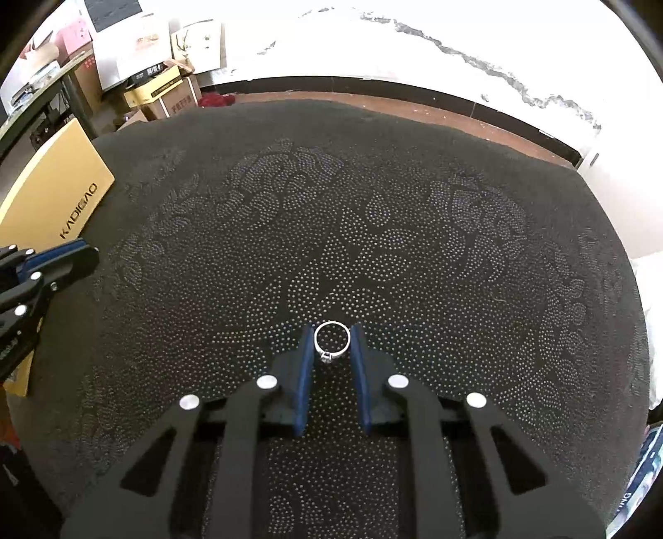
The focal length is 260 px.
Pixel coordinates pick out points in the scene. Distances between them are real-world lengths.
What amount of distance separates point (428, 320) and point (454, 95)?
1422 millimetres

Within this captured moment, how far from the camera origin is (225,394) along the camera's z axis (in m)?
0.115

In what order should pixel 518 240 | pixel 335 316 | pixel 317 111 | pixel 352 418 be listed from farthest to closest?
1. pixel 317 111
2. pixel 518 240
3. pixel 335 316
4. pixel 352 418

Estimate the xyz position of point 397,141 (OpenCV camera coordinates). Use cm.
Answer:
(6.0, -12.2, 21.1)

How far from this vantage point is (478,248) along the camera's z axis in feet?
0.505

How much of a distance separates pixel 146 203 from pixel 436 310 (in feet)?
0.844

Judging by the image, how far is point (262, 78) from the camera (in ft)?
3.784

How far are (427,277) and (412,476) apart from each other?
11.8cm

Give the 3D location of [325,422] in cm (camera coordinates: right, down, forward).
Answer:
(-0.4, 7.4, 10.9)

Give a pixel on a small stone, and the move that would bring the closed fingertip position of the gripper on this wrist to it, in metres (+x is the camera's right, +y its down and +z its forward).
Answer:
(327, 358), offset (-0.004, 0.008, -0.005)

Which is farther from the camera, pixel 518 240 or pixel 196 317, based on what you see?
pixel 518 240

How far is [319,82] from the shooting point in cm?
113.6

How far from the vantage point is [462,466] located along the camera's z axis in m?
0.050

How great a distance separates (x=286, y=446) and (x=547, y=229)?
253mm

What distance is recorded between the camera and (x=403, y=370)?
0.121 metres

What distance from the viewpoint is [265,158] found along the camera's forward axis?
0.662 feet

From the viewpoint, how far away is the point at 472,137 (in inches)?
8.85

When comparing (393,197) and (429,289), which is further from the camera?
(393,197)
